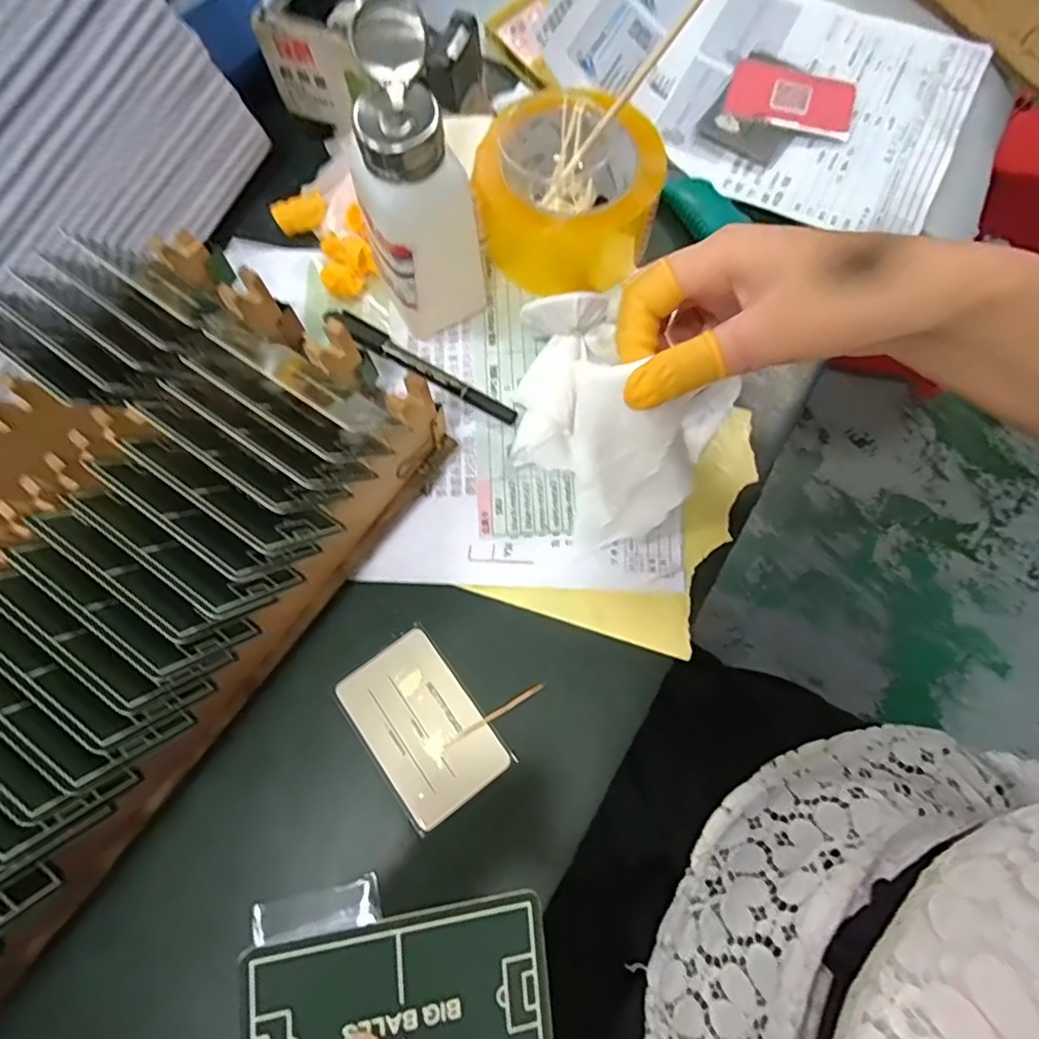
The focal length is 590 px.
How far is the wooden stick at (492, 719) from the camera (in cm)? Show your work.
Edges: (443, 748), (543, 685)
True size across the view ≈ 6.0 cm
Size in pixels = sqrt((543 - 443)^2 + (748 - 685)^2) = 118 px
Depth = focal length * true size / size in pixels = 590 * 6.0 / 118 = 30.0 cm
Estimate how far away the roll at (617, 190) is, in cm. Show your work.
Edges: (568, 90), (568, 293)
True size across the view ≈ 12.5 cm
Size in pixels = 293 - 90 = 203 px
Depth = focal length * true size / size in pixels = 590 * 12.5 / 203 = 36.3 cm
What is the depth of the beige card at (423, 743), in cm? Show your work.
Edges: (371, 659), (470, 800)
True size across the view ≈ 8.8 cm
Size in pixels = sqrt((470 - 371)^2 + (800 - 659)^2) = 172 px
Depth = focal length * true size / size in pixels = 590 * 8.8 / 172 = 30.2 cm
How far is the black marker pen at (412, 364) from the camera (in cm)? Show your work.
Edges: (327, 313), (516, 423)
True size across the view ≈ 13.4 cm
Size in pixels = sqrt((516 - 327)^2 + (423 - 313)^2) = 219 px
Depth = focal length * true size / size in pixels = 590 * 13.4 / 219 = 36.1 cm
